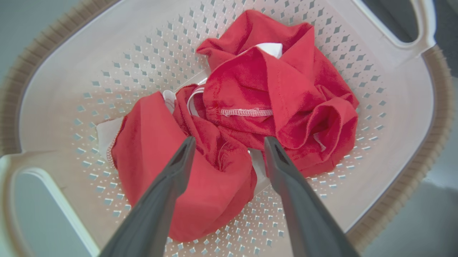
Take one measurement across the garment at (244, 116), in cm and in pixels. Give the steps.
Real size ≈ 25.6 cm
Edge pixels: (123, 189), (331, 64)
Size in the image = √((331 − 123)² + (189 − 64)²) = 243 px
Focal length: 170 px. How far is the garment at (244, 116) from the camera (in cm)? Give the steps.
Depth = focal length × real size ÷ size in the image = 170 × 25.6 ÷ 243 = 17.9 cm
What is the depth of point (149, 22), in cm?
16.0
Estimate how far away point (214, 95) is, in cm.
18.5
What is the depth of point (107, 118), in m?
0.183
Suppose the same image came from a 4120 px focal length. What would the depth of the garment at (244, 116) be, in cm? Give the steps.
Depth = focal length × real size ÷ size in the image = 4120 × 25.6 ÷ 243 = 434.0 cm
